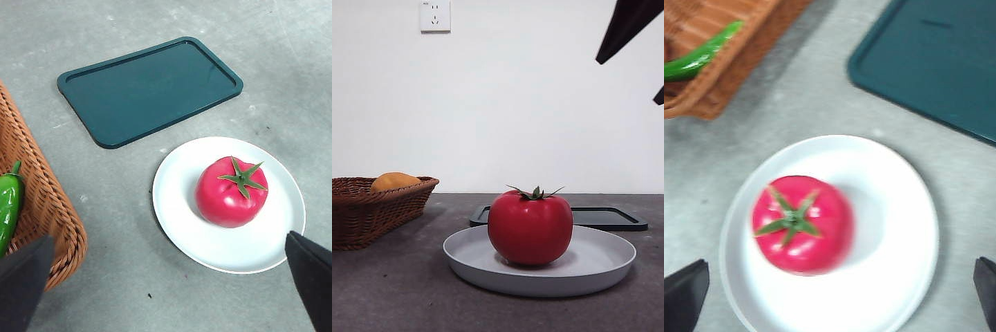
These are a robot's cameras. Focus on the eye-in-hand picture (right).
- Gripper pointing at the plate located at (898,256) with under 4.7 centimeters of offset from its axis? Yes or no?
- No
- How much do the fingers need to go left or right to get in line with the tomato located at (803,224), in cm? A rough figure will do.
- Left 3 centimeters
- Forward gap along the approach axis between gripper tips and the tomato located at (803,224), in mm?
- 122 millimeters
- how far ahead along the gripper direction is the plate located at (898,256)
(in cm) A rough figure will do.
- 14 centimeters
